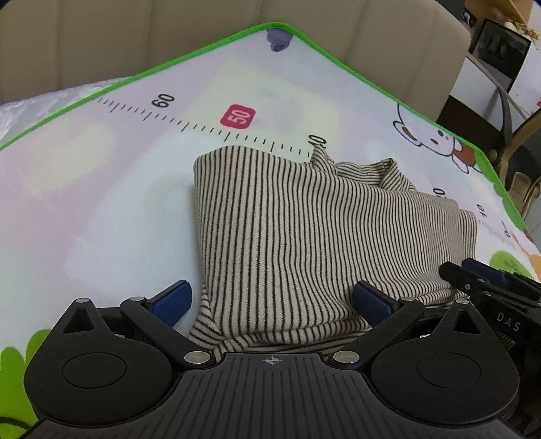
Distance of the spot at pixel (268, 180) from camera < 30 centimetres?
yes
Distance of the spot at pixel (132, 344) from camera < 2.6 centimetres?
no
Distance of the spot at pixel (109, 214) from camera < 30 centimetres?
yes
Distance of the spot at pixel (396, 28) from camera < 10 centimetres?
no
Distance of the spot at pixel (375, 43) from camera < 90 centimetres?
yes
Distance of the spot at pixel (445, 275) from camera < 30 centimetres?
yes
